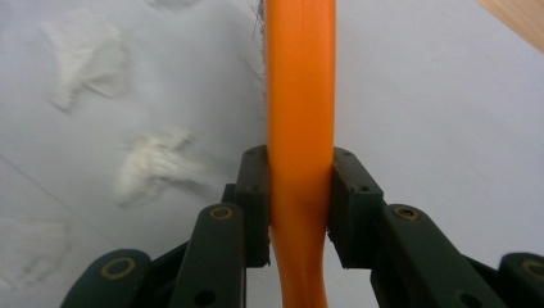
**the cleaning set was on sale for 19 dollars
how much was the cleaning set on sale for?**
it was on sale for 19 dollars.

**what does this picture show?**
it shows a black two-fingered gripper holding a bright orange handle-like object over a white surface with crumpled white scraps on it.

**depth from camera for pixel (495, 57)
Write numbers in words.**
nine inches

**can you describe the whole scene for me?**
a black gripper is holding a long, smooth orange piece that looks like a handle, with some dark bristly fuzz showing along one edge. below it is a plain white surface with a few crumpled white scraps on the left. a bit of wood shows in the top right corner.

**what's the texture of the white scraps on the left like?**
crumpled and wrinkly

**Assess if the point at (435, 96) is at a larger distance from the camera than the point at (299, 121). (Y/N)**
Y

